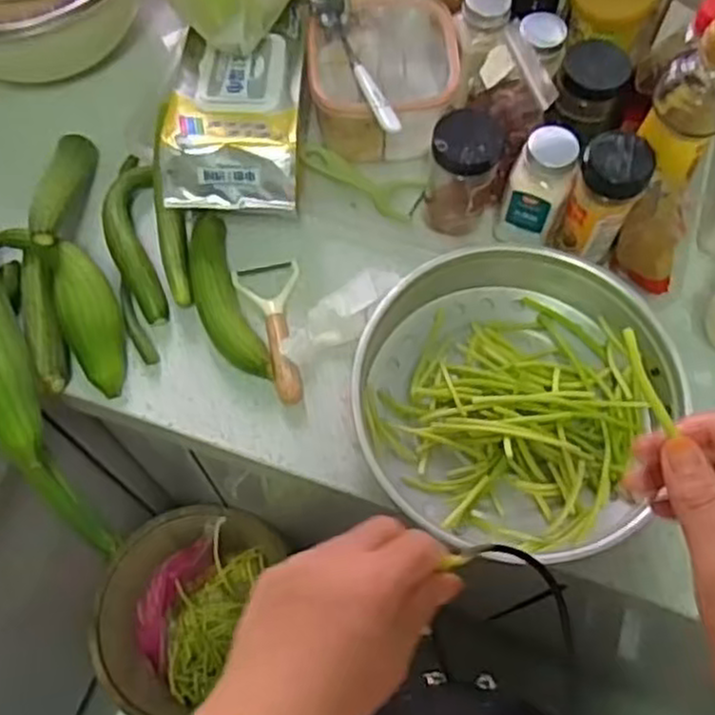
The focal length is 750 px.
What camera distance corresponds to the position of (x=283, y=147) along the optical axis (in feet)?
2.05

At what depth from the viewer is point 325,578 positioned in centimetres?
32.7

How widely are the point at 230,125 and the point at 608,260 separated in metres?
0.35

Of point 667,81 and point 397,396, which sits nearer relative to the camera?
point 667,81

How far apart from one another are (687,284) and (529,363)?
0.18 m

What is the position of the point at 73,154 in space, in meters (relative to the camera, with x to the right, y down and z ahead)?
(-0.262, -0.188, 0.694)

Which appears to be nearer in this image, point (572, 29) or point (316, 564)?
point (316, 564)

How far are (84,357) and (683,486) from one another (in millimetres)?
476

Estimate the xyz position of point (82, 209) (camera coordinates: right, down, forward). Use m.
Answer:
(-0.259, -0.139, 0.707)

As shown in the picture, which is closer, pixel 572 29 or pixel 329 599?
pixel 329 599

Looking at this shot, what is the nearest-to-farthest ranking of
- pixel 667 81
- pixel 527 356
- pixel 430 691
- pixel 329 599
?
pixel 329 599, pixel 430 691, pixel 667 81, pixel 527 356

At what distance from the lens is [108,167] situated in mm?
726

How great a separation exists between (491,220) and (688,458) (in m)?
0.42

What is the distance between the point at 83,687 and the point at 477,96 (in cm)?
103.5

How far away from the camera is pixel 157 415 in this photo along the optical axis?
2.075 feet

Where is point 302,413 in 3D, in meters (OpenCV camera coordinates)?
(-0.047, 0.047, 0.639)

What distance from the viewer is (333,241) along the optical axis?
0.71 meters

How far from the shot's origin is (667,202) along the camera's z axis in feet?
2.03

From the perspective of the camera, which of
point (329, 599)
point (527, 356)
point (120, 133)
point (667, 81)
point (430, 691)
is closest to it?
point (329, 599)

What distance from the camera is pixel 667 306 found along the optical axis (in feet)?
2.23

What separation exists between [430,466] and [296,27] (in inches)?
16.86

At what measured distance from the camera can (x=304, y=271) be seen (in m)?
0.70

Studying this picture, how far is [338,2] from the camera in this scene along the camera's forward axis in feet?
2.23
